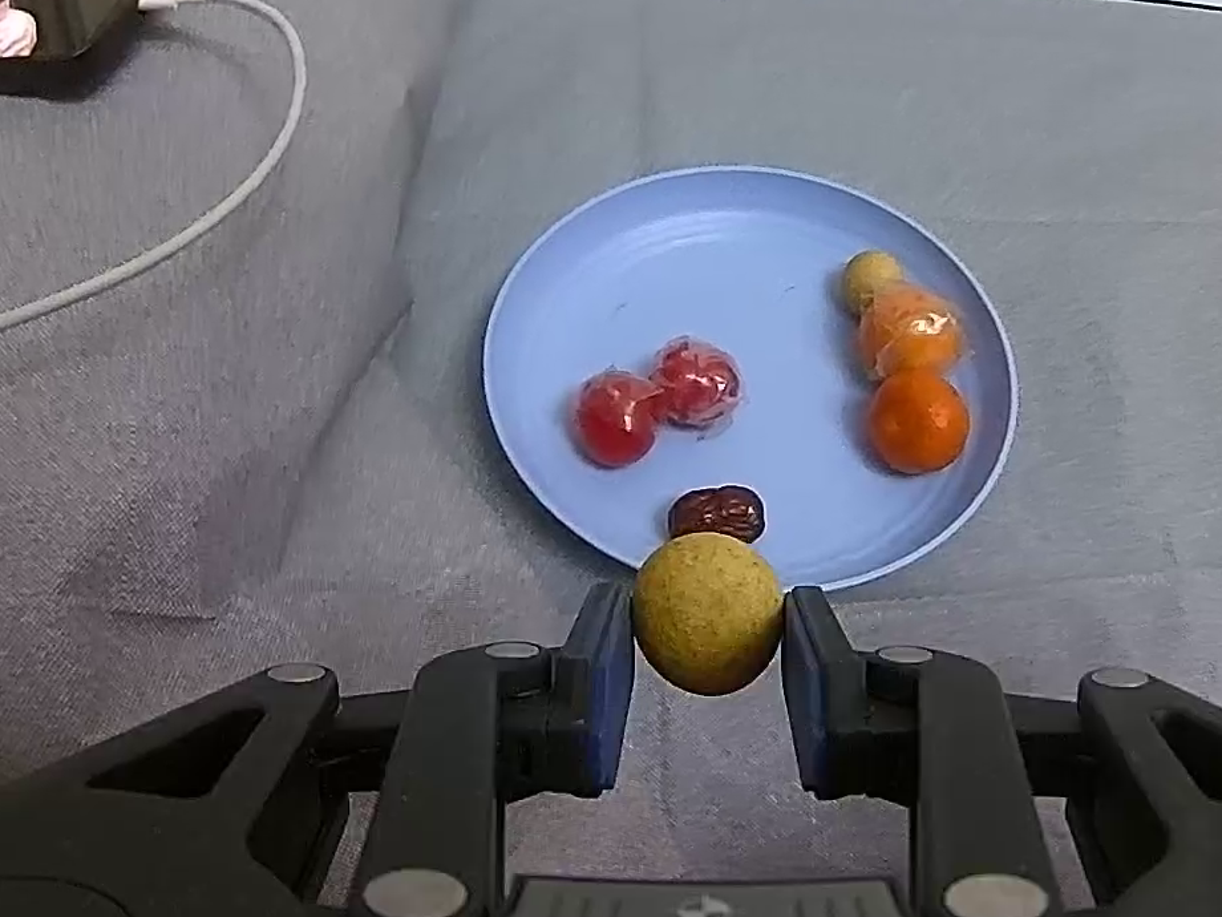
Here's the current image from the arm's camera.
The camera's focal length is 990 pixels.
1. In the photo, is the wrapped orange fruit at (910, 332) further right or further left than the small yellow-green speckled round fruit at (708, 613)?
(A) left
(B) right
(B) right
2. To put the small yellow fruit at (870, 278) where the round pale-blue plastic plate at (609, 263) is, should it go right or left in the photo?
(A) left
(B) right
(A) left
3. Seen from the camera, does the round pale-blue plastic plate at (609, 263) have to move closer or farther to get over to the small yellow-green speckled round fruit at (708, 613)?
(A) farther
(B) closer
(B) closer
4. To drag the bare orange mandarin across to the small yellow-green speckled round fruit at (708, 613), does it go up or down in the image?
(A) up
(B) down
(B) down
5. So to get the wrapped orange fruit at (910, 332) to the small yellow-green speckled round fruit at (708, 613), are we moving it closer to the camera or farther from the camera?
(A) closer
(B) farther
(A) closer
